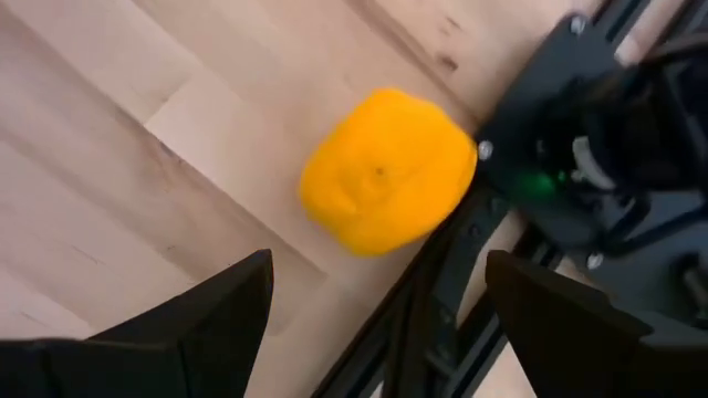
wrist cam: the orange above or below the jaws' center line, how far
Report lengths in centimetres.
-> Up: 1.5 cm.
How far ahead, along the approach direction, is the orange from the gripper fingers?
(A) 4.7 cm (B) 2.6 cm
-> (A) 4.7 cm
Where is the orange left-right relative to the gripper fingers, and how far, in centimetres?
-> Right: 0.5 cm.
